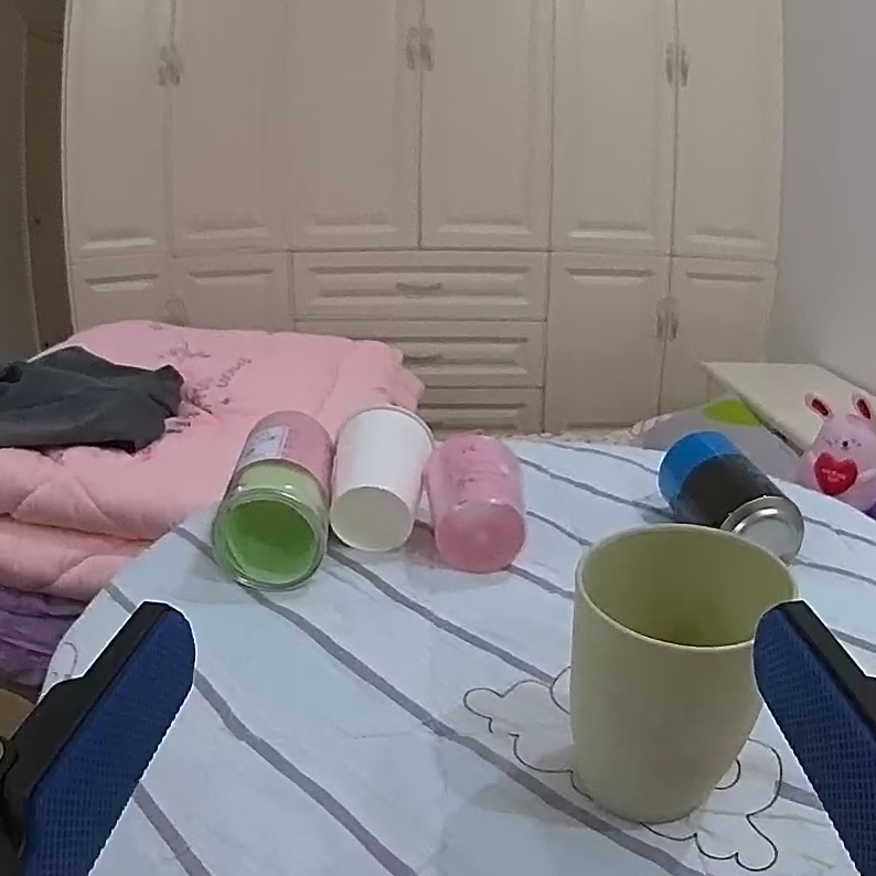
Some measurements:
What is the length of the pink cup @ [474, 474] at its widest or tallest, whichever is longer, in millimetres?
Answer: Roughly 87 mm
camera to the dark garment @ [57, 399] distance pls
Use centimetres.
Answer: Roughly 97.9 cm
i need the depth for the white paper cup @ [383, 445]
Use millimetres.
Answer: Roughly 443 mm
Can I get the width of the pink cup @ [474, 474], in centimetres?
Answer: Roughly 5.5 cm
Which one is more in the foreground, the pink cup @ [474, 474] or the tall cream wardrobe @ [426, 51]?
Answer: The pink cup
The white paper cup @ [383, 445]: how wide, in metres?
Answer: Roughly 0.057 m
